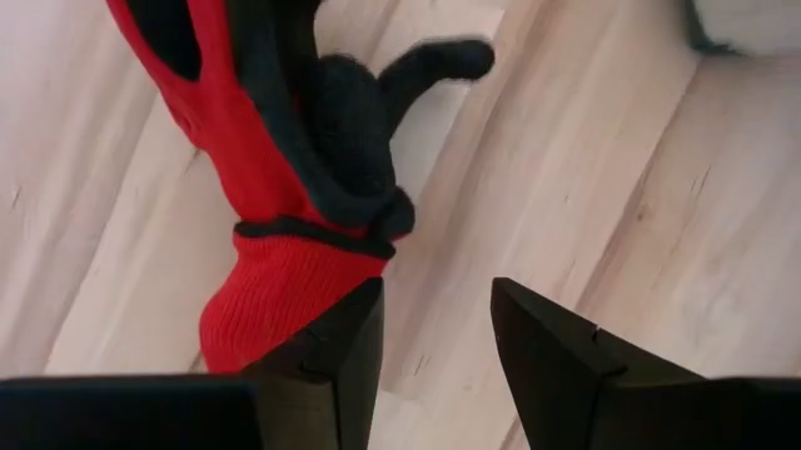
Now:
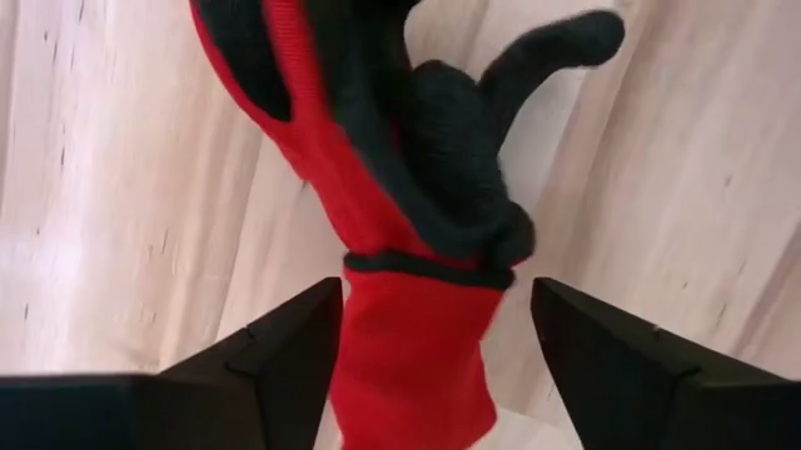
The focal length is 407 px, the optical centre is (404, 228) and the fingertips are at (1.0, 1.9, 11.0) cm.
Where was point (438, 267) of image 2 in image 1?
[330, 234]
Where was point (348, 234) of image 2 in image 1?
[243, 201]
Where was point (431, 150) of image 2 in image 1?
[330, 129]
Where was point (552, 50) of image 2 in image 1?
[438, 63]
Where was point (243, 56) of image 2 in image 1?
[150, 10]
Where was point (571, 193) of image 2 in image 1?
[446, 196]
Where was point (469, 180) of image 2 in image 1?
[364, 159]
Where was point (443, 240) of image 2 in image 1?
[337, 208]
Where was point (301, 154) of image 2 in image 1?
[200, 116]
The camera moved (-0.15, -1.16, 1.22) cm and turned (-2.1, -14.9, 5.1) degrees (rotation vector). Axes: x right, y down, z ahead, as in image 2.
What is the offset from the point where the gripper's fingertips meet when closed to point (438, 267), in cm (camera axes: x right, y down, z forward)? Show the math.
Same point in image 1: (330, 234)
Lens distortion: small
Corrected for the turn = (330, 234) rotated by (2.1, 14.9, -5.1) degrees = (437, 221)
Shift in y = 221 - 267 = -46 px
Pixels from centre = 221 - 228 = -7 px
Depth = (focal length * move down - pixels from centre * move ahead) / shift = (407 * (-1.16) - (-7) * 1.22) / (-46) = (-472.12 - (-8.54)) / (-46) = -463.58 / (-46) = 10.1 cm
Right of the camera = (x - centre x) * depth / focal length = (438 - 404) * 10.1 / 407 = 0.8 cm
Down from the camera = (y - centre y) * depth / focal length = (267 - 228) * 10.1 / 407 = 1.0 cm
Offset = (right, down, depth) - fingertips = (0.8, 1.0, 10.1) - (1.0, 1.9, 11.0) = (-0.2, -0.9, -0.9) cm
If I closed now, would that point be between the fingertips? maybe
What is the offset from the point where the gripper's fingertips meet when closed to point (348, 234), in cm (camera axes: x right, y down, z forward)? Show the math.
Same point in image 1: (243, 201)
Lens distortion: small
Corrected for the turn = (243, 201) rotated by (2.1, 14.9, -5.1) degrees = (354, 197)
Shift in y = 197 - 234 = -37 px
Pixels from centre = 197 - 228 = -31 px
Depth = (focal length * move down - pixels from centre * move ahead) / shift = (407 * (-1.16) - (-31) * 1.22) / (-37) = (-472.12 - (-37.82)) / (-37) = -434.3 / (-37) = 11.7 cm
Right of the camera = (x - centre x) * depth / focal length = (348 - 404) * 11.7 / 407 = -1.6 cm
Down from the camera = (y - centre y) * depth / focal length = (234 - 228) * 11.7 / 407 = 0.2 cm
Offset = (right, down, depth) - fingertips = (-1.6, 0.2, 11.7) - (1.0, 1.9, 11.0) = (-2.6, -1.7, 0.7) cm
If I closed now, would that point be between the fingertips? maybe
